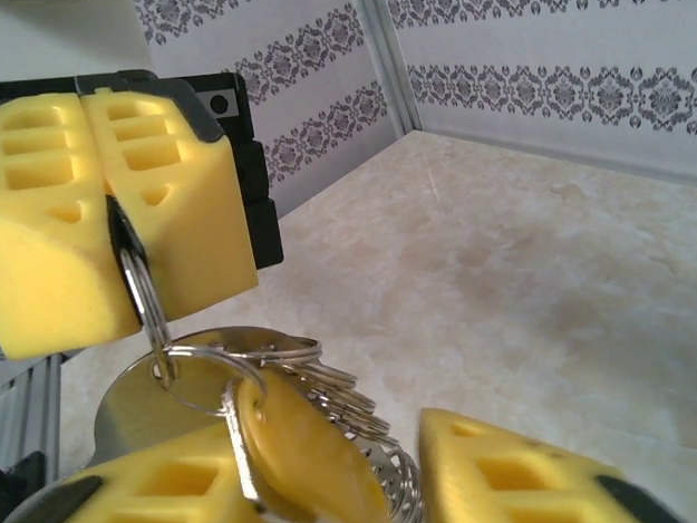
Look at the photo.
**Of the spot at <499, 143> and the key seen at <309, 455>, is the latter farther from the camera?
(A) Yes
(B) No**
B

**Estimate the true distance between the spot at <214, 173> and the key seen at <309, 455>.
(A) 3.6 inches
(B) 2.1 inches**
B

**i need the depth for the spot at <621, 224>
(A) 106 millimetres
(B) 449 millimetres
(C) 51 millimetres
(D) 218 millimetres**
B

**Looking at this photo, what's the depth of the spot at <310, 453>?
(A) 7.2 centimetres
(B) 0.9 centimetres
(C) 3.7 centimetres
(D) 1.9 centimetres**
A

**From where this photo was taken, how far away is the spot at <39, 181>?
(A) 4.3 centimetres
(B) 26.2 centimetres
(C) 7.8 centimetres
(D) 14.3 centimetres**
C

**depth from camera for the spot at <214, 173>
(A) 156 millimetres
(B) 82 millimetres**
B

